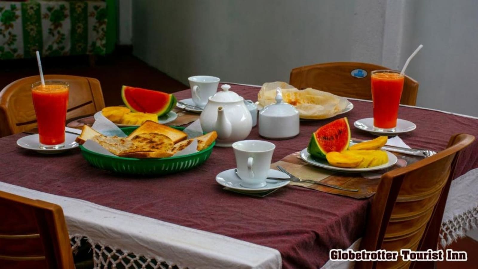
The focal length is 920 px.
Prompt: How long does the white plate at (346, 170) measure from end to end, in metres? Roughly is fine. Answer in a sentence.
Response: In the real world, the longest dimension of the white plate at (346, 170) is about 0.2 metres.

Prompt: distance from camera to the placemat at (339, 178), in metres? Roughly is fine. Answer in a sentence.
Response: The range from the camera to the placemat at (339, 178) is 1.9 metres.

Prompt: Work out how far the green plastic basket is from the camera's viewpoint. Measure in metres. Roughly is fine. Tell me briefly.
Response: The depth of the green plastic basket is 1.9 metres.

